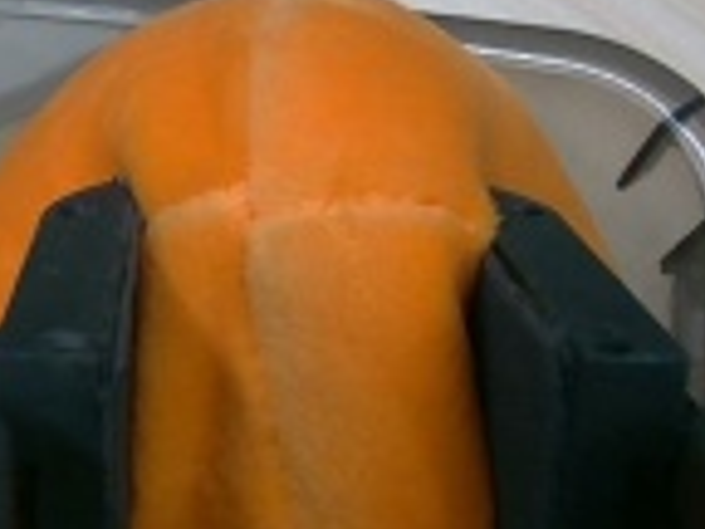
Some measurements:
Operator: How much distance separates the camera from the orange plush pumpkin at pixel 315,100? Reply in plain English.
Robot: Somewhere near 98 millimetres.
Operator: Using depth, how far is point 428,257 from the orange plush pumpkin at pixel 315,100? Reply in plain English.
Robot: About 19 millimetres, straight-line.
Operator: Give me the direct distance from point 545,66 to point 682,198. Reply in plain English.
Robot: About 32 millimetres apart.
